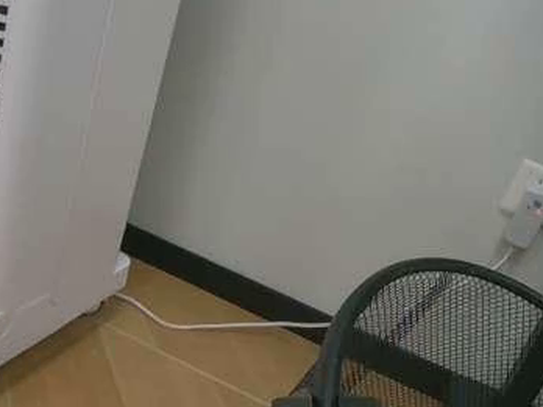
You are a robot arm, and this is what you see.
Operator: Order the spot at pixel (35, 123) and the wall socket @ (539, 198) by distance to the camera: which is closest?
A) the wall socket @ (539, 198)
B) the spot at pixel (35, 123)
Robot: B
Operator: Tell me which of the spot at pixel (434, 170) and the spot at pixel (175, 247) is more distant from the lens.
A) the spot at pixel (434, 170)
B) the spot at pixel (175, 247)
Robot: B
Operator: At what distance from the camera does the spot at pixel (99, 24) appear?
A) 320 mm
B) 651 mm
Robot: B
